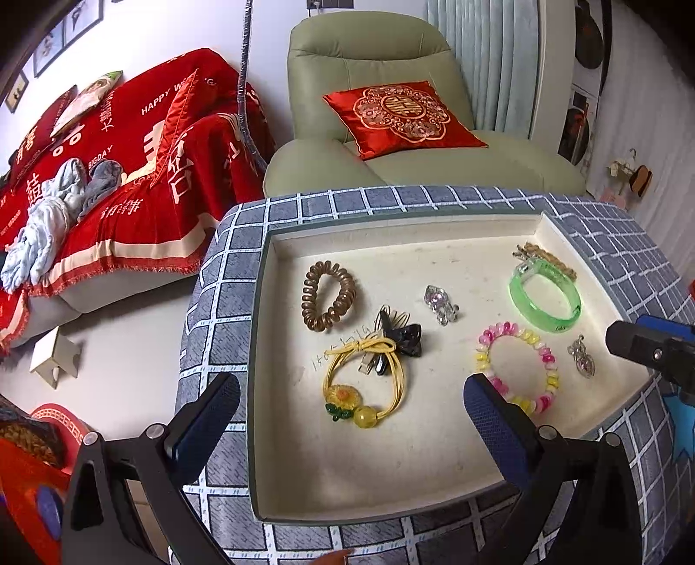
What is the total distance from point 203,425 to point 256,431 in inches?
2.03

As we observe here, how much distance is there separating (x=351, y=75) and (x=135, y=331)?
4.455 feet

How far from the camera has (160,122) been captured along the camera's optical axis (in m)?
0.80

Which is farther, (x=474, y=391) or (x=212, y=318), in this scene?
(x=212, y=318)

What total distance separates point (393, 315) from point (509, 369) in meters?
0.09

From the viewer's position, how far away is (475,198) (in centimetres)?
31.0

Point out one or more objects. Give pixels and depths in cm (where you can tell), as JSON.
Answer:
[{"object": "brown spiral hair tie", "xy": [328, 295]}, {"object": "shallow cream-lined tray", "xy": [434, 456], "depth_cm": 12.8}, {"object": "flower charm", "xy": [343, 397], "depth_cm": 14.7}, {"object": "small clear crystal brooch", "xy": [441, 304]}]

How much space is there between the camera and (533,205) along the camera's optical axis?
0.989 feet

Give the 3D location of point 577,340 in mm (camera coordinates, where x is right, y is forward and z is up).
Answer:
(186, 159, -35)

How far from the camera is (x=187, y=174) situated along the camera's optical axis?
1.785 ft

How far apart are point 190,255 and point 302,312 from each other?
2.081 ft

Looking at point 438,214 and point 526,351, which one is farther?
point 438,214

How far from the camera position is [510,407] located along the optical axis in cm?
7.8

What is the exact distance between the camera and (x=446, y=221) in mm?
232

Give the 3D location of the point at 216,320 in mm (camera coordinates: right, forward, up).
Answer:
(-108, 198, -18)

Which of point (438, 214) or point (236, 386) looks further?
point (438, 214)

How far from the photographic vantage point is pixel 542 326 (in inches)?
6.75

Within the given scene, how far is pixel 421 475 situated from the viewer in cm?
12.2
